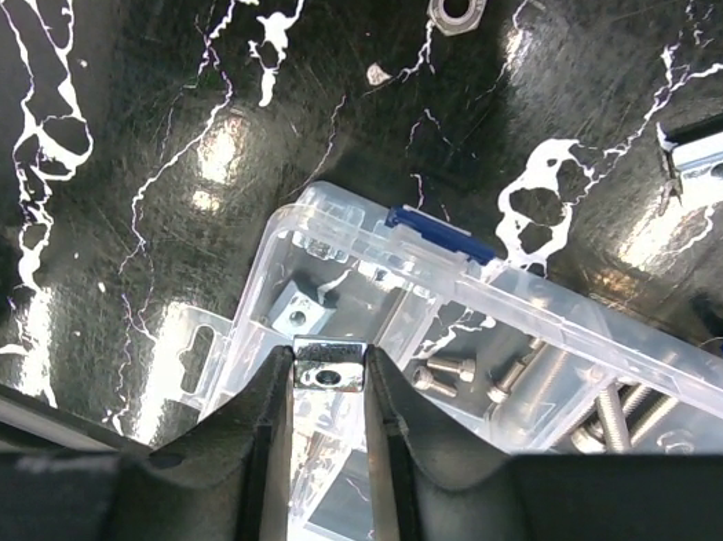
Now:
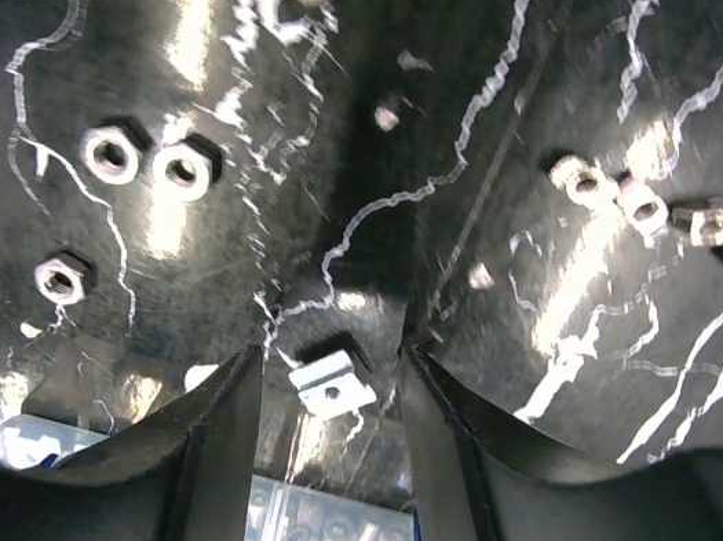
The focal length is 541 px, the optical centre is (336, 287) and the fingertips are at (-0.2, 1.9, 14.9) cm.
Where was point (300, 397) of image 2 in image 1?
[678, 177]
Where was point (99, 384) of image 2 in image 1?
[427, 153]
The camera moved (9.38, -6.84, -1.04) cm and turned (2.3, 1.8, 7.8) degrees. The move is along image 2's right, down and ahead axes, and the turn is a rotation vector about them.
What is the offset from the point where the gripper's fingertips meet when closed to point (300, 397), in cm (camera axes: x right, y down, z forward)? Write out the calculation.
Match in image 1: (678, 177)
Lens distortion: small
Corrected for the turn = (678, 177) rotated by (-2.3, -1.8, -7.8) degrees = (636, 158)
Disparity in x = 636 - 300 = 336 px
Pixels from centre = 636 - 336 = 300 px
Depth = (focal length · move right - pixels from centre · move ahead) / disparity = (541 · 9.38 - 300 · (-1.04)) / 336 = (5074.58 - (-312)) / 336 = 5386.58 / 336 = 16.0 cm
Right of the camera = (x - centre x) · depth / focal length = (300 - 336) · 16.0 / 541 = -1.1 cm
Down from the camera = (y - centre y) · depth / focal length = (397 - 287) · 16.0 / 541 = 3.3 cm
From the fingertips = (right, down, depth) - fingertips = (-1.1, 3.3, 16.0) - (-0.2, 1.9, 14.9) = (-0.9, 1.4, 1.1) cm
Between the fingers? maybe
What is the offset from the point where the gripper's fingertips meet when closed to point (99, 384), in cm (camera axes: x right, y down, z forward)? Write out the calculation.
Match in image 1: (427, 153)
Lens distortion: small
Corrected for the turn = (427, 153) rotated by (-2.3, -1.8, -7.8) degrees = (392, 167)
Disparity in x = 392 - 99 = 293 px
Pixels from centre = 392 - 336 = 56 px
Depth = (focal length · move right - pixels from centre · move ahead) / disparity = (541 · 9.38 - 56 · (-1.04)) / 293 = (5074.58 - (-58.24)) / 293 = 5132.82 / 293 = 17.5 cm
Right of the camera = (x - centre x) · depth / focal length = (99 - 336) · 17.5 / 541 = -7.7 cm
Down from the camera = (y - centre y) · depth / focal length = (384 - 287) · 17.5 / 541 = 3.1 cm
From the fingertips = (right, down, depth) - fingertips = (-7.7, 3.1, 17.5) - (-0.2, 1.9, 14.9) = (-7.5, 1.2, 2.6) cm
Between the fingers? no
